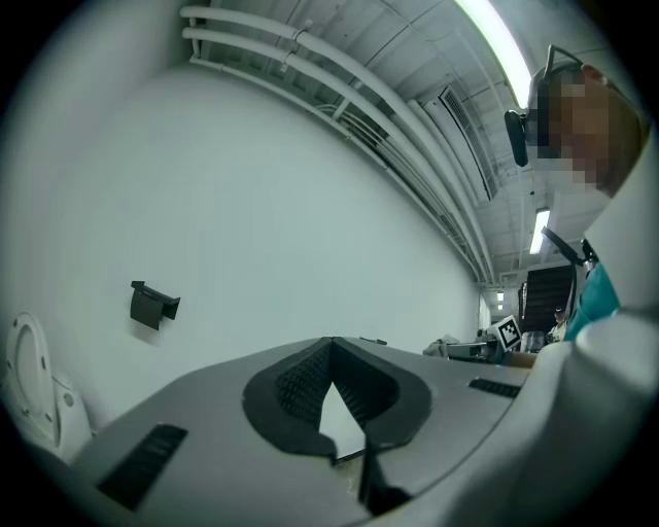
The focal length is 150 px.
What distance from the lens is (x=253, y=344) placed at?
0.60m

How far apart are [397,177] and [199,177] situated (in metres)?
1.49

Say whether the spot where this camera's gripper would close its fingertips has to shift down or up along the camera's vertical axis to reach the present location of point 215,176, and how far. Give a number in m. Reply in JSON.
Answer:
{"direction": "up", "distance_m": 0.469}

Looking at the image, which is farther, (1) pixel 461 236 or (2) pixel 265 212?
(1) pixel 461 236

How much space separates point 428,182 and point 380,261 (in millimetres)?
1026

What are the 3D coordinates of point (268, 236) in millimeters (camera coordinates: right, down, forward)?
(-289, -127, 706)

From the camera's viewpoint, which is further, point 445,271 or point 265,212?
point 445,271

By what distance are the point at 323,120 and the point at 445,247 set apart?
2.07 m

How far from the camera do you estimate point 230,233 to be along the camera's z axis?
0.61 meters

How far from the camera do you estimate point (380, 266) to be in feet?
3.56

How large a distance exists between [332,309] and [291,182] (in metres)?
0.75

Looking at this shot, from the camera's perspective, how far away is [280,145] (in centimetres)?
79.3

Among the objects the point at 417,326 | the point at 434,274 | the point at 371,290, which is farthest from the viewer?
the point at 434,274

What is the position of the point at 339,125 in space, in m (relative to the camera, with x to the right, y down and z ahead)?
(0.080, -1.068, 0.965)

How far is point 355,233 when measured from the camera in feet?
3.29

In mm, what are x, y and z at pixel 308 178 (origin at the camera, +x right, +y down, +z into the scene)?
(-125, -512, 869)

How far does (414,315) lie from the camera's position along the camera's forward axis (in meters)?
1.25

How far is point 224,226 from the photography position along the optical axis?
60.3cm

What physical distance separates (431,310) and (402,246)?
2.697 feet

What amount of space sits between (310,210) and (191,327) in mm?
811

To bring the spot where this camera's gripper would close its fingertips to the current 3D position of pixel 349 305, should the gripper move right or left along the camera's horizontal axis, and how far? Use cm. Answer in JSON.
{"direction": "right", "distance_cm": 11.5}

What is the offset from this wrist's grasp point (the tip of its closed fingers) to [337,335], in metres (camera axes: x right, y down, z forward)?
(0.039, 0.355, 0.717)

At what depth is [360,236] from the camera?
1025 mm

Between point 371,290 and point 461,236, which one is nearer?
point 371,290

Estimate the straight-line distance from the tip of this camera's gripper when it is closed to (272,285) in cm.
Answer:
63.8

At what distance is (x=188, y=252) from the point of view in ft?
1.67

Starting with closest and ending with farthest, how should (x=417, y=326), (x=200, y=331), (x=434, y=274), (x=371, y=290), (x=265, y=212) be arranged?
(x=200, y=331), (x=265, y=212), (x=371, y=290), (x=417, y=326), (x=434, y=274)
